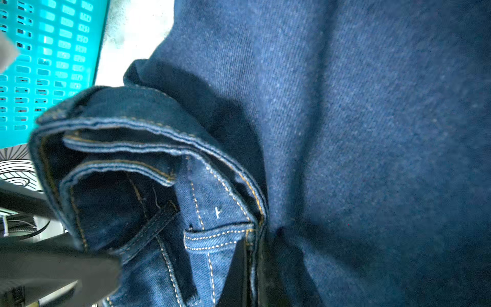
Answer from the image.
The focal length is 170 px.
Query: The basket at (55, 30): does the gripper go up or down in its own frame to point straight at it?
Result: Up
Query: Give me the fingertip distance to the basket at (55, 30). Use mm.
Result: 271mm
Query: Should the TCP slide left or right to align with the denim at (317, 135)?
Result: Right
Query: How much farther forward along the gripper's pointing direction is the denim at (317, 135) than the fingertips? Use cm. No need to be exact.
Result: 1cm
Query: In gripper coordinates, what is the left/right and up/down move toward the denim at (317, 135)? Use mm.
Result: 32mm to the right, 59mm up
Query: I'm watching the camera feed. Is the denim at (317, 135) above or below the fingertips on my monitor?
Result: Above
